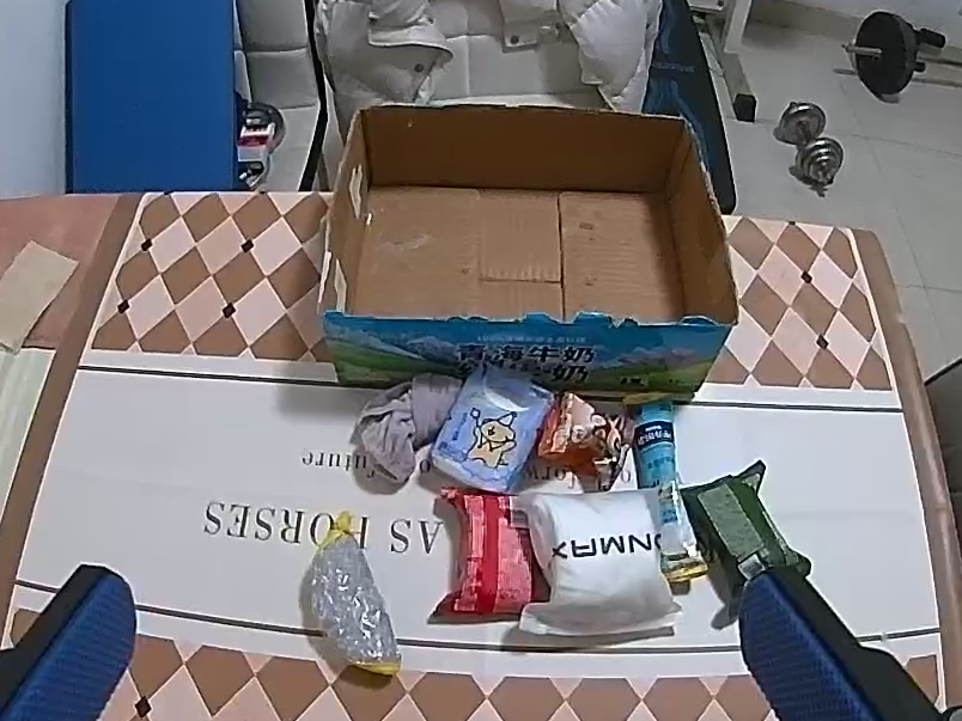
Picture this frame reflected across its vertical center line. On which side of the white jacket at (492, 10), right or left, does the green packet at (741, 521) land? left
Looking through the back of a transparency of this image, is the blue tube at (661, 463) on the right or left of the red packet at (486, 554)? left
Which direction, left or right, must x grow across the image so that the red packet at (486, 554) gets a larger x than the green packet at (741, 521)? left
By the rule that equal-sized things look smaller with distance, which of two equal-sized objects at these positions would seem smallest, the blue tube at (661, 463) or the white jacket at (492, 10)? the white jacket
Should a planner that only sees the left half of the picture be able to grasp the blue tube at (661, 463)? no
